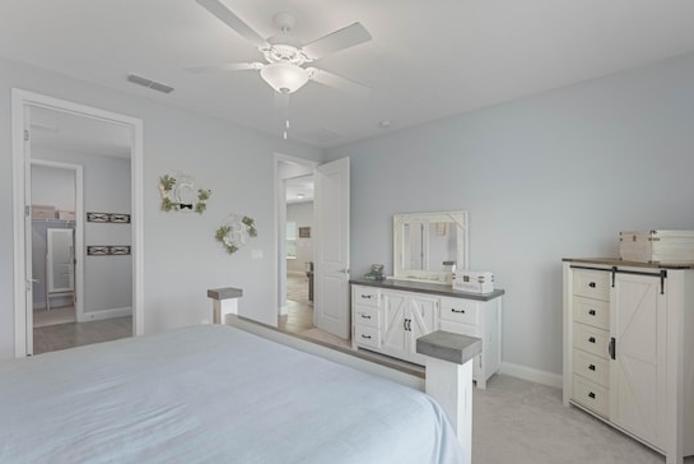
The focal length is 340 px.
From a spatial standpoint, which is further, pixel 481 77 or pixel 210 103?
pixel 210 103

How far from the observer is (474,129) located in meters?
3.53

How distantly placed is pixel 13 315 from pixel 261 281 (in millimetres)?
2147

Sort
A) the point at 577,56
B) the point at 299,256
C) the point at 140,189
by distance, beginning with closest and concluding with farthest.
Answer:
the point at 577,56 → the point at 140,189 → the point at 299,256

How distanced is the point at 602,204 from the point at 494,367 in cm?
168

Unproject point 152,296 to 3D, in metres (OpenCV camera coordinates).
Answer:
(-1.84, 0.61, 3.24)

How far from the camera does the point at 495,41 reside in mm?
2315

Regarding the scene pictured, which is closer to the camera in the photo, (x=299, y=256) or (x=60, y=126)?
(x=60, y=126)

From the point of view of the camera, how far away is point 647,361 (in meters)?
2.06

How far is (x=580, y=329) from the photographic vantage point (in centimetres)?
255

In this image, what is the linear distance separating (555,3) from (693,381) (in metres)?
2.28

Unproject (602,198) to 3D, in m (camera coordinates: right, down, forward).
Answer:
(2.07, -0.27, 2.79)

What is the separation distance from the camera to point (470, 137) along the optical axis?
356 cm

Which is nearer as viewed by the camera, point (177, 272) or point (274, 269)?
point (177, 272)

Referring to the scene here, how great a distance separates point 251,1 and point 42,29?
4.64ft

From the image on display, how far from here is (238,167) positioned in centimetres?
397

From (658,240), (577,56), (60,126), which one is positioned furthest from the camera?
(60,126)

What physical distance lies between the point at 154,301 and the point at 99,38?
214 cm

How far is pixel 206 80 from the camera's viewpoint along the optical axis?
293 cm

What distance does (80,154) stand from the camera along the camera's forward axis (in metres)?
5.39

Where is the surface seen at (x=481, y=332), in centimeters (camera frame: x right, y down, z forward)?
(117, 87, 294)

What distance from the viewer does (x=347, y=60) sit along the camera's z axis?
8.41 feet

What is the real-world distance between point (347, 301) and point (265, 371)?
2985mm
